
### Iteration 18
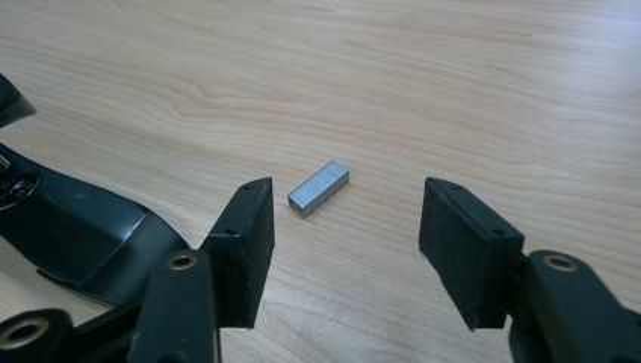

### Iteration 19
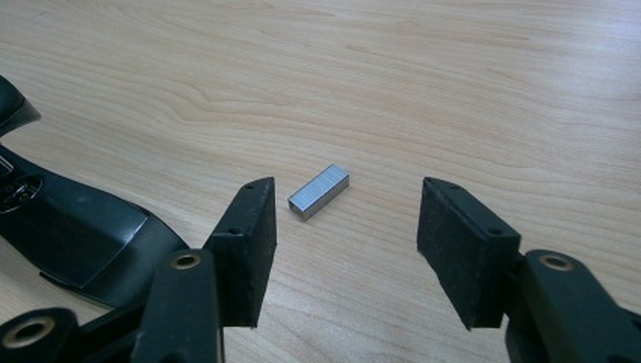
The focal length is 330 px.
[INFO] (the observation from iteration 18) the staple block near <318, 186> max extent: 0.04 meters
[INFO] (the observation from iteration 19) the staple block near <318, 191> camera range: 0.18 meters
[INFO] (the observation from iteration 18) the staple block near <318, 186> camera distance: 0.18 meters
